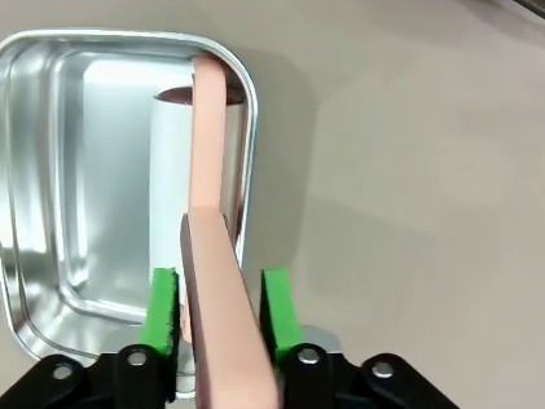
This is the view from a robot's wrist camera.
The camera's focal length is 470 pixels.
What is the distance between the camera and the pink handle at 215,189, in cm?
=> ~18.9 cm
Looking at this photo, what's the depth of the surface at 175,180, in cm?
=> ~20.2 cm
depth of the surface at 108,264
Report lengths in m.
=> ~0.274 m
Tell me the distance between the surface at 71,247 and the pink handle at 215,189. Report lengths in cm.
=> ~13.2 cm
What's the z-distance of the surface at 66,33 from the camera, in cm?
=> ~17.3 cm
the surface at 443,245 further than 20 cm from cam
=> yes
